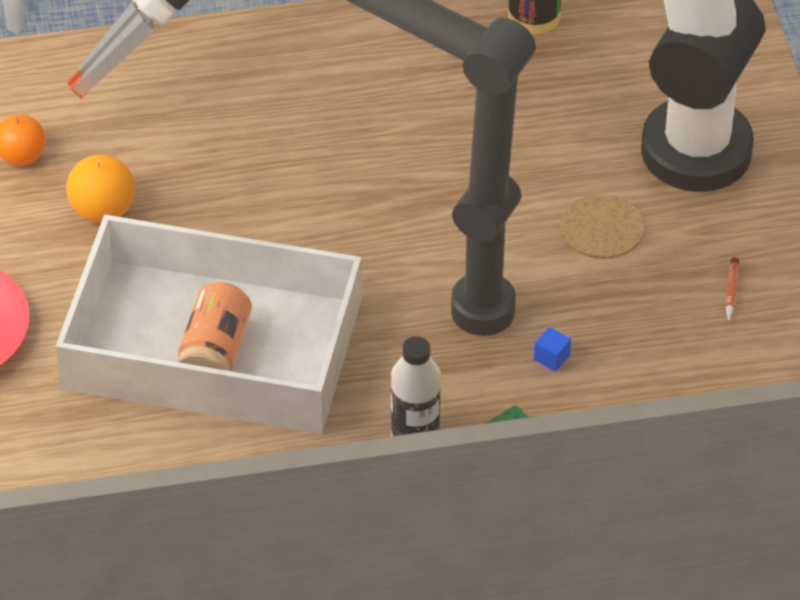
Question: distance from camera to the coaster located at (601, 226)? [feet] A rough figure will do. Number only.
Answer: 13

Question: How far does the bottle located at (415, 390) lie from the point of view of this shot? [feet] A rough figure will do. Number only.
Answer: 12

Question: Say how far the pen located at (732, 286) is from the jar located at (215, 327). [feet] A rough figure will do. Number only.
Answer: 2

Question: depth of the jar located at (215, 327)
[feet] A rough figure will do. Number only.
Answer: 12

Question: Find the real distance, not the image one, between pixel (114, 265) and the coaster located at (601, 226). [feet] A rough figure will do. Number only.
Answer: 2

